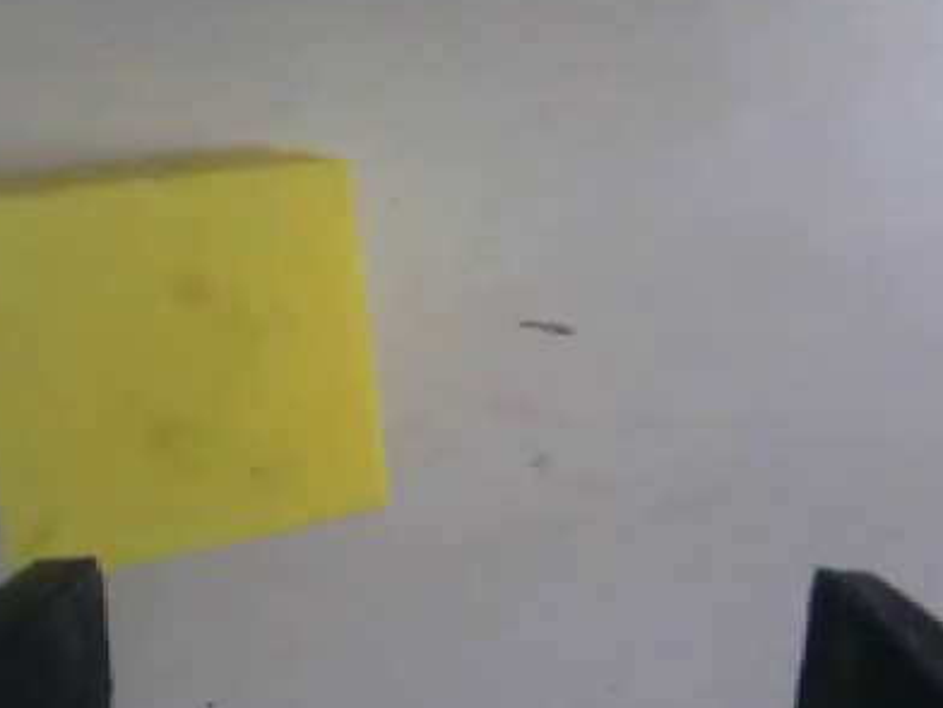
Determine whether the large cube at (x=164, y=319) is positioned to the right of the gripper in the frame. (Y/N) N
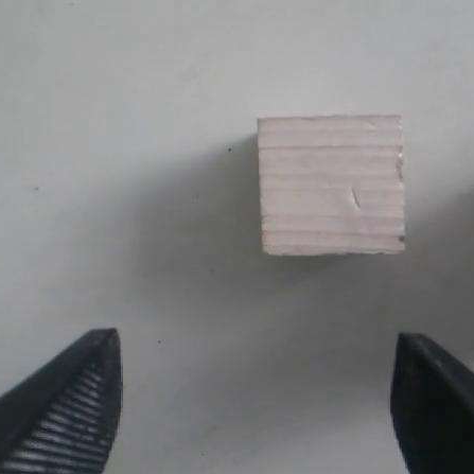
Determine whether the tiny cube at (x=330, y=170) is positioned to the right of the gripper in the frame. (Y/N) Y
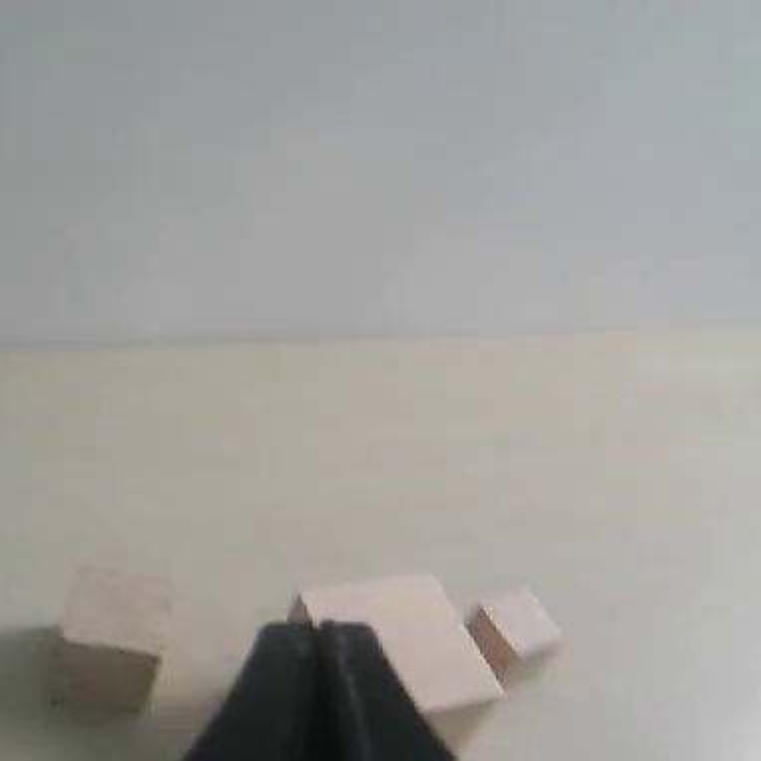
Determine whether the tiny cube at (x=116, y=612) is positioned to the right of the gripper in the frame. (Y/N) N
